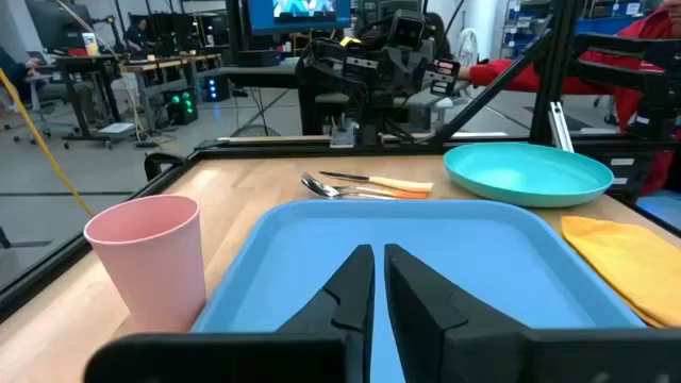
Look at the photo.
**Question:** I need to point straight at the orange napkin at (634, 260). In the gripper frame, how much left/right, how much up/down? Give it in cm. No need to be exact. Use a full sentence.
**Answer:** Aligning the claw with the orange napkin at (634, 260) in the gripper's own frame takes 30cm to the right and 13cm down.

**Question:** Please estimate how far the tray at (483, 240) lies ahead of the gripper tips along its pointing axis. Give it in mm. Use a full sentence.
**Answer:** The axial distance from the jaws to the tray at (483, 240) is 280mm.

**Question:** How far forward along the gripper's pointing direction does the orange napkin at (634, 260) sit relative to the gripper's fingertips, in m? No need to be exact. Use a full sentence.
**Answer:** In the gripper's forward direction, the gap from the tips to the orange napkin at (634, 260) measures 0.22m.

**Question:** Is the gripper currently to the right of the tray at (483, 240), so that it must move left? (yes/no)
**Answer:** No.

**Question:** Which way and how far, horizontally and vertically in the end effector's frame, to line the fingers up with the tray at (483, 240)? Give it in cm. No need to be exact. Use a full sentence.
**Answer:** The alignment correction needed for the tray at (483, 240) in the gripper's frame is 16cm to the right and 14cm down.

